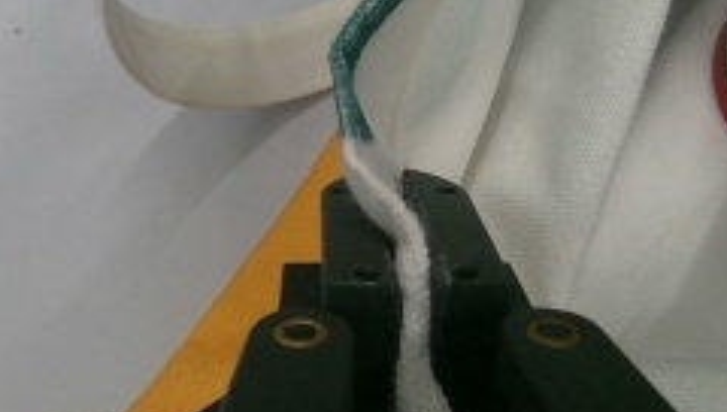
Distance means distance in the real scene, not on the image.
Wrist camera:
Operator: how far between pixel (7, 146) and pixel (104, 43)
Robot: 1.5in
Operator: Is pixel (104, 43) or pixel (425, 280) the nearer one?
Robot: pixel (425, 280)
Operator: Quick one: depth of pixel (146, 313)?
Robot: 6.2in
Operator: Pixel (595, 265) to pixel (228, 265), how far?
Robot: 3.4in
